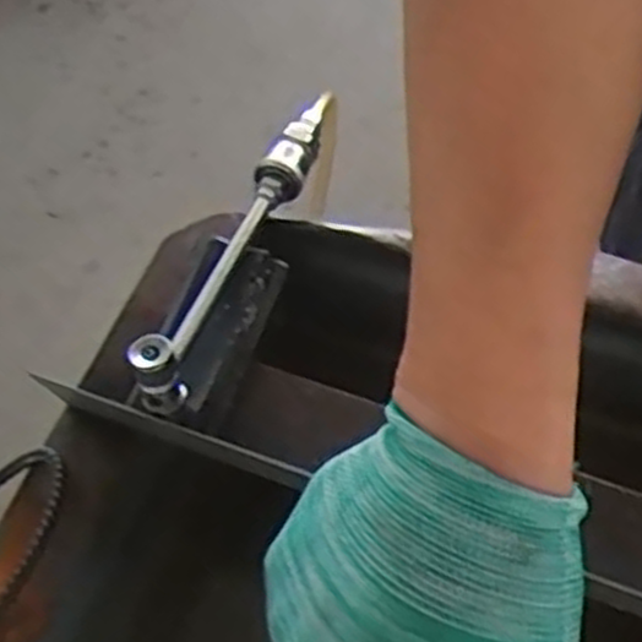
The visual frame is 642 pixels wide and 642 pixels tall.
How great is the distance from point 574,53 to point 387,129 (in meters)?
1.12

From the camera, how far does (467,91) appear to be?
0.29 m

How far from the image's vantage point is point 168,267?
0.45 m

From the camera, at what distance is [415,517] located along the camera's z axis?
285 mm

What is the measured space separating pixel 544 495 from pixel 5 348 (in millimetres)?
1183

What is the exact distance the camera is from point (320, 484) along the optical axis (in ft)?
1.06

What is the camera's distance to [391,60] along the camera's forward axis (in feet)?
4.58

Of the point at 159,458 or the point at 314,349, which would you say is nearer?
the point at 159,458

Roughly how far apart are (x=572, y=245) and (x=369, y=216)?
1.12 metres

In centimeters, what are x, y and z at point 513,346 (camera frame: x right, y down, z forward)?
(5.8, 0.8, 28.0)

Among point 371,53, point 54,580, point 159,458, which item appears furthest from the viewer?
point 371,53

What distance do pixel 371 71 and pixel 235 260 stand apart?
101.9 centimetres

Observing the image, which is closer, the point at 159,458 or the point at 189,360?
the point at 189,360

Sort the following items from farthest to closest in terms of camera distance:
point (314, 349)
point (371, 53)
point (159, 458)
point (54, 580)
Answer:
point (371, 53)
point (314, 349)
point (159, 458)
point (54, 580)

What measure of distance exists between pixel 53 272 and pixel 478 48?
118.2 centimetres

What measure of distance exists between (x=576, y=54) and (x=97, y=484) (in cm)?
24.2

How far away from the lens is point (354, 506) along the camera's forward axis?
0.30 meters

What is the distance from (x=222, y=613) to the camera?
53.9 cm

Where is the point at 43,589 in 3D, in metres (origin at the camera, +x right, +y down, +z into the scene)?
(-0.107, 0.104, 0.362)

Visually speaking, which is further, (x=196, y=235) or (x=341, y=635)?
(x=196, y=235)

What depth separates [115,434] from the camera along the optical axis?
39.1cm

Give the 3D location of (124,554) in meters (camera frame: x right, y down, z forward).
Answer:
(-0.087, 0.103, 0.413)

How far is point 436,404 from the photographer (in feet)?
0.97
